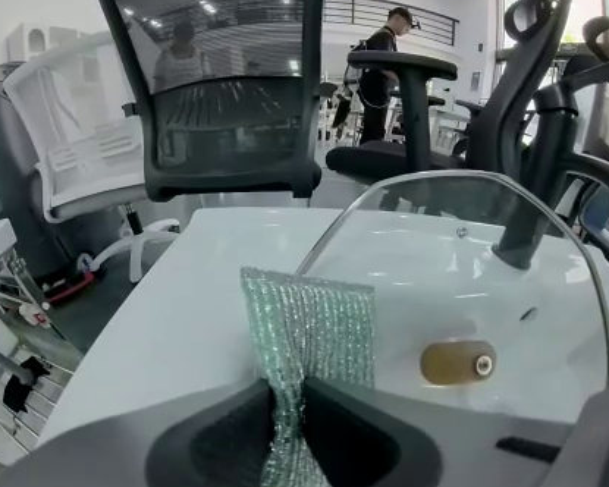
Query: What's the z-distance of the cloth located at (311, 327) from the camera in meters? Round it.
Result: 0.10m
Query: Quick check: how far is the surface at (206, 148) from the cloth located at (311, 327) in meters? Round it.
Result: 0.55m
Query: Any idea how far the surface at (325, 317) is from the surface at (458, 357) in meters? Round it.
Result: 0.14m
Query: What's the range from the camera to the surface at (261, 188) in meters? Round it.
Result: 0.54m
